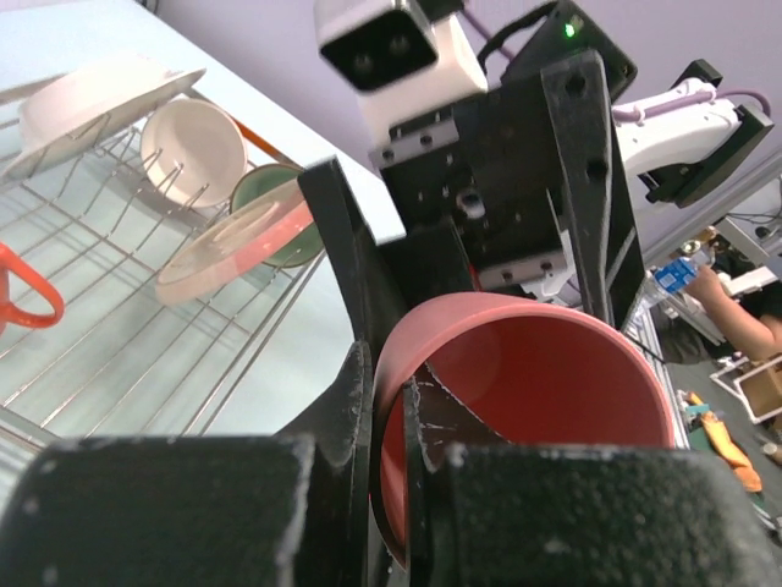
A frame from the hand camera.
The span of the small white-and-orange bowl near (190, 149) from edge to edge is 11.2 cm.
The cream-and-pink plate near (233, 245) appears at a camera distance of 39.6 cm.
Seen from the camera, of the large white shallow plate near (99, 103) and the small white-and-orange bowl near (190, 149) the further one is the small white-and-orange bowl.
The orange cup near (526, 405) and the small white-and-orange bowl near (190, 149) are 50.1 cm apart.
